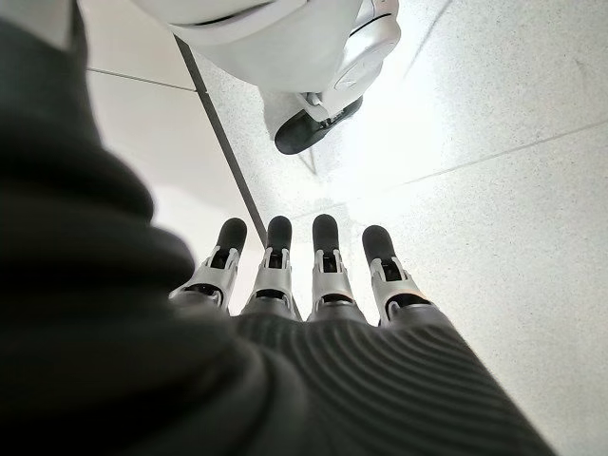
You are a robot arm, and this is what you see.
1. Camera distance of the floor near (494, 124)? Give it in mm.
482mm.
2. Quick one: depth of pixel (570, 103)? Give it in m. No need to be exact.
0.44m.
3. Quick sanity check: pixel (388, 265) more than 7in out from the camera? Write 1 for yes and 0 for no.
0
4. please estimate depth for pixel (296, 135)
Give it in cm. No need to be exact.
54cm.
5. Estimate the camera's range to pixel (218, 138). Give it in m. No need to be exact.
0.56m.
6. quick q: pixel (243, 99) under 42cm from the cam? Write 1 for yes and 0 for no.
0
